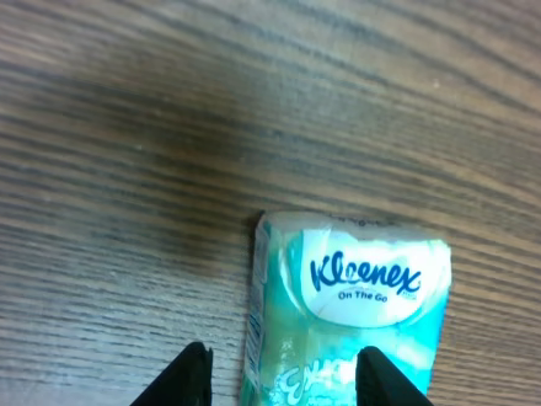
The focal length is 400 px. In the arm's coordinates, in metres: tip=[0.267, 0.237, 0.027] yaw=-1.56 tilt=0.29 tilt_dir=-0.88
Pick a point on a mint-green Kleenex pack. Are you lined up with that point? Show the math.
Mint-green Kleenex pack: at (352, 276)
Going straight down, the gripper lands at: (288, 349)
Gap right in the image ≈ 0.017 m
Gap up in the image ≈ 0.019 m
Image right, in the arm's axes = (cos(yaw), sin(yaw)) = (cos(-1.56), sin(-1.56)) = (0.011, -1.000)
Image up, in the arm's axes = (-sin(yaw), cos(yaw)) = (1.000, 0.011)
Move = gap right × image right + gap up × image up = 0.017 × (0.011, -1.000) + 0.019 × (1.000, 0.011) = (0.019, -0.017) m
New position = tip + move = (0.267, 0.237) + (0.019, -0.017) = (0.286, 0.220) m
Distance to move = √(0.019² + (-0.017)²) = 0.025 m
Lined up (within 0.02 m)? 0.025 ≥ 0.02, so no
